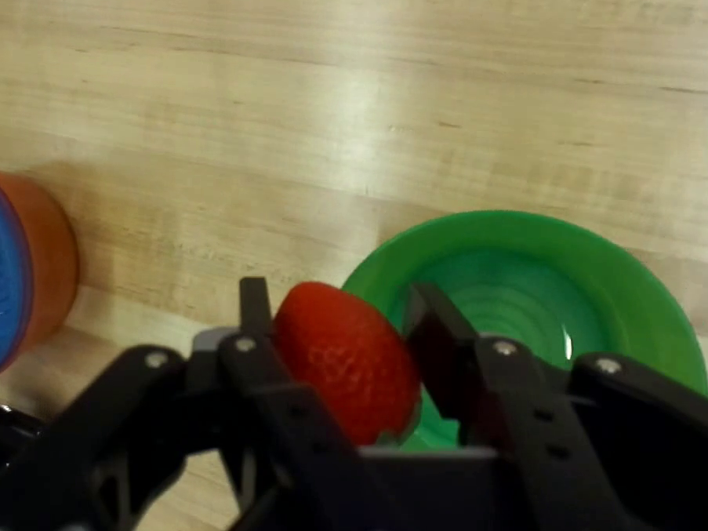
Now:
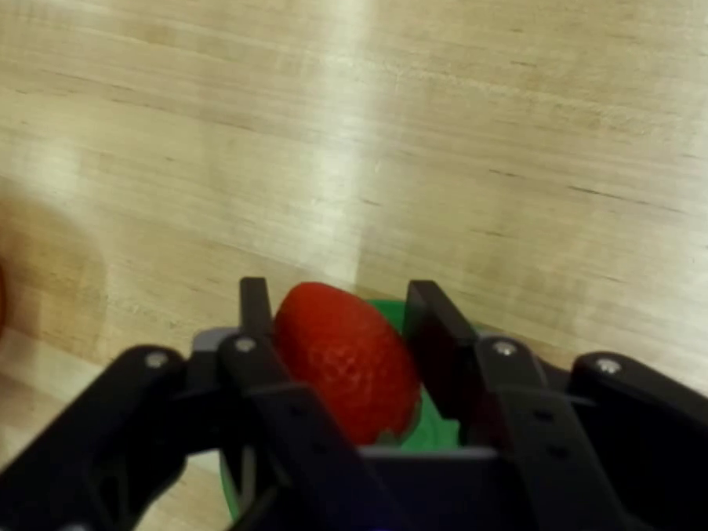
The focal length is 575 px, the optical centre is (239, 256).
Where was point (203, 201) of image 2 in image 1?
[274, 142]
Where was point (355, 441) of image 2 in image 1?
on the gripper
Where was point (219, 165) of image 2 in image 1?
[288, 104]
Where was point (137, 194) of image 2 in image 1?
[205, 141]
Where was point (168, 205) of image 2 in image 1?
[238, 149]
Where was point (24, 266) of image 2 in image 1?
[95, 223]
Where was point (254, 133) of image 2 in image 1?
[323, 68]
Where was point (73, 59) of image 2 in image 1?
[131, 12]
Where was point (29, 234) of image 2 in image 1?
[98, 192]
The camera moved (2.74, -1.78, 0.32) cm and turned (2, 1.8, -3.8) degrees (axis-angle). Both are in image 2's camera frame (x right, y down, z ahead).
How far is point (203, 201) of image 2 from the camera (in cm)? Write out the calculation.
Same point in image 1: (274, 142)
Lens distortion: small
Without the rotation = (274, 142) rotated by (-2, -1.8, 3.8) degrees = (263, 165)
Disparity in x = 263 - 203 = 60 px
Pixels from centre = 263 - 239 = 24 px
Depth = (focal length * move right - pixels from centre * move ahead) / disparity = (575 * 2.74 - 24 * 0.32) / 60 = (1575.5 - 7.68) / 60 = 1567.82 / 60 = 26.1 cm
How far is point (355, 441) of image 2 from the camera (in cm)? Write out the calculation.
Same point in image 1: it moves with the camera, so can't triangulate
Depth: about 13.8 cm
